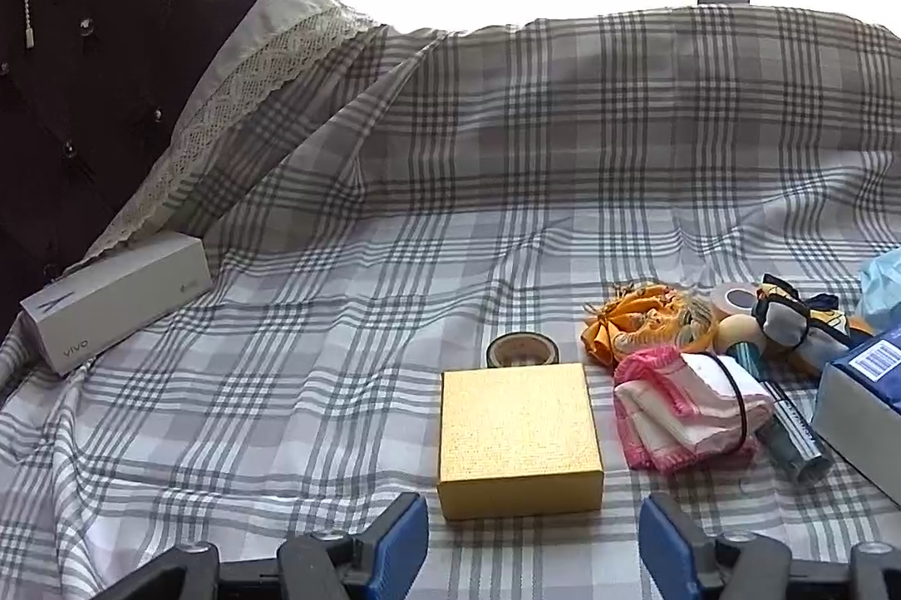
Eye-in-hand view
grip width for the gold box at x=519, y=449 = 0.085m
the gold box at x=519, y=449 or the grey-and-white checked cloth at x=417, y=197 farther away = the grey-and-white checked cloth
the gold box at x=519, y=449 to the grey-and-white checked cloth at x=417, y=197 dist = 0.390m
